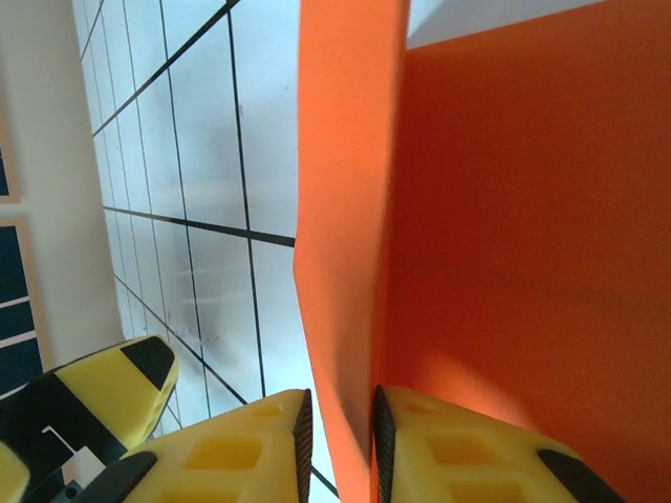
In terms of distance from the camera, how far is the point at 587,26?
7.0cm

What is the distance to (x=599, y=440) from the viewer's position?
0.08m

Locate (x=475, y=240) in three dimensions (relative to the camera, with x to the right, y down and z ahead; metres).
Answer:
(0.032, -0.004, 0.095)

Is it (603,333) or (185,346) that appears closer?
(603,333)

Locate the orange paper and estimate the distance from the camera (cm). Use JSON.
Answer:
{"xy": [503, 210], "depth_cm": 8.8}

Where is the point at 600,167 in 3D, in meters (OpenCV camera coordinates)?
(0.046, -0.015, 0.071)

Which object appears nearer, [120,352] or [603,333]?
[603,333]

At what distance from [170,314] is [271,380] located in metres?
0.19

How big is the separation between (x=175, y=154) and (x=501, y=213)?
0.24 m

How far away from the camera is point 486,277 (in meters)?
0.09

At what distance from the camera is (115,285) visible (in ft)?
2.08

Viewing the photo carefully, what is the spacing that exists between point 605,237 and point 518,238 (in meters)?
0.02

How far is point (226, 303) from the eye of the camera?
0.24 m

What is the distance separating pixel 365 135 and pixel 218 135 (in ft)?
0.51

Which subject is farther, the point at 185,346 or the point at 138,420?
the point at 185,346

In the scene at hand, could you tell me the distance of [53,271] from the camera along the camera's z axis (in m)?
0.61

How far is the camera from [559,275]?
0.08m

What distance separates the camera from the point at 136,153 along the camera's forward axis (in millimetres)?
366
